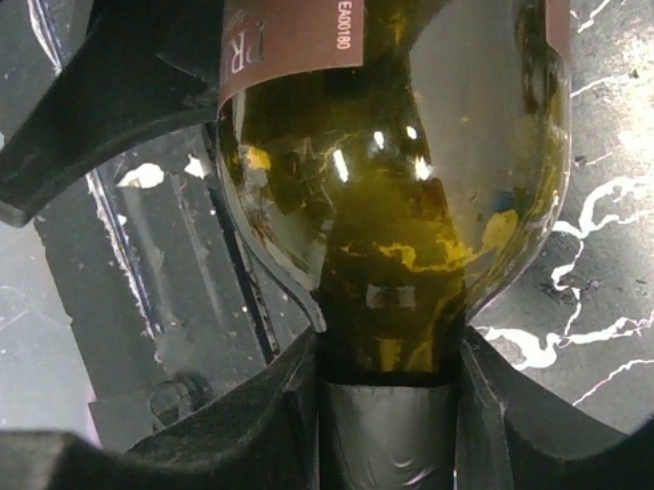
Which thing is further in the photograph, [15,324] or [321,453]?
[15,324]

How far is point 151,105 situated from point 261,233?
0.056 m

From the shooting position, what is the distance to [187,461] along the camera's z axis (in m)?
0.063

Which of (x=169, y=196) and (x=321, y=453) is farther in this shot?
(x=169, y=196)

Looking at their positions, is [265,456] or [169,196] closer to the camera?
[265,456]

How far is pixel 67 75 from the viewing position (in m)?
0.142

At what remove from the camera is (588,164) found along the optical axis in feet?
0.774

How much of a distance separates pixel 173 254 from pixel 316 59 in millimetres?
249

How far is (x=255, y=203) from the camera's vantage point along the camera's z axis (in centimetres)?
10.8

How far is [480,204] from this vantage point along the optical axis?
9.6 cm

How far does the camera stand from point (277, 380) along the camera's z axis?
4.02 inches

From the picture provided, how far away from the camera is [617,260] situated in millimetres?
236

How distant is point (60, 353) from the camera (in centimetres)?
36.9

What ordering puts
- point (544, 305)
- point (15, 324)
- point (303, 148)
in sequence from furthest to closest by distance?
point (15, 324) → point (544, 305) → point (303, 148)

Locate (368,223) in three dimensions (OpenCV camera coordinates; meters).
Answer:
(0.007, -0.004, 0.098)

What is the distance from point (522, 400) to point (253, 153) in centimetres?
6.2

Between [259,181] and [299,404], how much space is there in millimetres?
39

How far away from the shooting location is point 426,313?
0.105 metres

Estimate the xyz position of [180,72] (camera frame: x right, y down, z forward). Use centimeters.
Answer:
(-3.6, -4.3, 15.1)

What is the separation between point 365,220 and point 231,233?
226mm

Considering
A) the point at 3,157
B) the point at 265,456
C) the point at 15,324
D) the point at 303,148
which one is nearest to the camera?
the point at 265,456

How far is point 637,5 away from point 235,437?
23.3 cm

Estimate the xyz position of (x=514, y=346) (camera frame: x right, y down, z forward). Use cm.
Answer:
(8.8, 4.8, 26.0)
